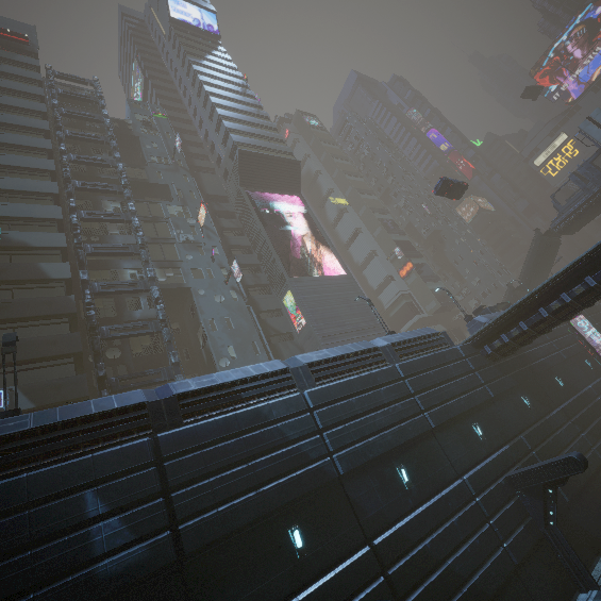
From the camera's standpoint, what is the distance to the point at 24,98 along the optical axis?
34.6 metres

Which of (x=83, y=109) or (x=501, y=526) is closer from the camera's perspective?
(x=501, y=526)

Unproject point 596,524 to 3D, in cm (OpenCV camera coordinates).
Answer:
(1545, 1171, 1688)

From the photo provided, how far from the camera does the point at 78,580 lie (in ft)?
27.9

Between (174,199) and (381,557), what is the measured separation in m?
37.6

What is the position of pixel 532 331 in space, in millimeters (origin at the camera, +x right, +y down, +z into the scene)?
(13534, 1801, 19289)

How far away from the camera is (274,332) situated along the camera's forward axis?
3439cm

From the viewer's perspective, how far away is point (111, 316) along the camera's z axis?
27.0 m

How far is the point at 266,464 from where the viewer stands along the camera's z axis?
39.5 ft

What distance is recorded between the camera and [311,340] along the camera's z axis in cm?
3292

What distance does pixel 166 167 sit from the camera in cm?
4148

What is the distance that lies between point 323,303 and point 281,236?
25.6m

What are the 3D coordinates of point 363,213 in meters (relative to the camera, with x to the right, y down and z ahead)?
(12.66, -17.38, 68.07)

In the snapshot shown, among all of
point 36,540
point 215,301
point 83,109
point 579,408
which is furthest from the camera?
point 83,109

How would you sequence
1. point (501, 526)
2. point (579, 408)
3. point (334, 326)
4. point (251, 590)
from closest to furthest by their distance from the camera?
point (251, 590) < point (501, 526) < point (579, 408) < point (334, 326)

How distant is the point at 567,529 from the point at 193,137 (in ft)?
188

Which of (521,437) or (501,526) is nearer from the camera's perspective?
(501,526)

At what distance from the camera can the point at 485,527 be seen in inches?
552

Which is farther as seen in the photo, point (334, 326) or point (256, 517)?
point (334, 326)

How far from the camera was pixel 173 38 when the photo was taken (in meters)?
57.7

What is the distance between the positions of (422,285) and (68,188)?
4997 cm

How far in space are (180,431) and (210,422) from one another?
1.03 metres

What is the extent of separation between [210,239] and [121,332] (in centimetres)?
1422
